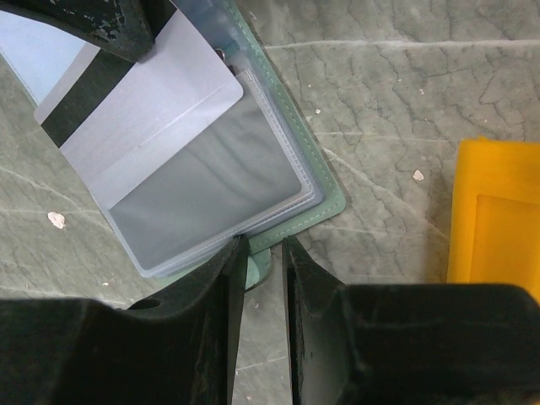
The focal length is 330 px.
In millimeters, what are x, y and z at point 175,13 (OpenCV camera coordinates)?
(-35, -65, 114)

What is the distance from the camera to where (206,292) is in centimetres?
8.3

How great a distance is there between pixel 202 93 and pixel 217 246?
64mm

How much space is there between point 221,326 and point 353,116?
0.093 meters

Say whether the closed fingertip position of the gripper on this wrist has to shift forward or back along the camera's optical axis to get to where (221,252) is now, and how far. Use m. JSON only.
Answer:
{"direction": "back", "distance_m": 0.029}

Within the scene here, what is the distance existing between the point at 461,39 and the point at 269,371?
0.176 m

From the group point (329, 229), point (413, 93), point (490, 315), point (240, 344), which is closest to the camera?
point (490, 315)

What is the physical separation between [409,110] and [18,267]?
226mm

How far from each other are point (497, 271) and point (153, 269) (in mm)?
135

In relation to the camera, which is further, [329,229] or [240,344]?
[240,344]

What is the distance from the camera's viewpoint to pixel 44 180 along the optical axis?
0.171 m

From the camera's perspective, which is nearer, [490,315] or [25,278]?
[490,315]

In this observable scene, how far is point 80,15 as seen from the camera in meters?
0.099

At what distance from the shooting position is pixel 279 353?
0.173 metres

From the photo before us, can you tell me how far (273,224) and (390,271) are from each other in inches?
2.22

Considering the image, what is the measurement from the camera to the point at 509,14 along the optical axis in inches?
4.41

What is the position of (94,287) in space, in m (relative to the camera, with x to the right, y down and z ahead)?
(-0.103, 0.049, 0.185)

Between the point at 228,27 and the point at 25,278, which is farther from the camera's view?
the point at 25,278

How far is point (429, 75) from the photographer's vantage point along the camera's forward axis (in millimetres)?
122

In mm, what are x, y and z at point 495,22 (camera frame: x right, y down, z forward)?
(76, -61, 113)

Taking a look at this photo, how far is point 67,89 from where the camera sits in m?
0.139

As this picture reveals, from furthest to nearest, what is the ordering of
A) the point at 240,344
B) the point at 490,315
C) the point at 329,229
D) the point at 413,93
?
the point at 240,344 → the point at 329,229 → the point at 413,93 → the point at 490,315

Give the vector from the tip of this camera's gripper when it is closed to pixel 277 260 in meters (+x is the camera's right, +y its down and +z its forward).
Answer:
(0.003, 0.012, 0.007)

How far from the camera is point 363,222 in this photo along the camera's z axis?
5.64 inches

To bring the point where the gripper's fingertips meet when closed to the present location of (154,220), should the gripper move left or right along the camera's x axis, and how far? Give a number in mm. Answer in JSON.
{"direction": "left", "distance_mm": 50}

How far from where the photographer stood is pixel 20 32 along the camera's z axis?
0.473 ft

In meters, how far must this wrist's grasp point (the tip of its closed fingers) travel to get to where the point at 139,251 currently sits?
0.060
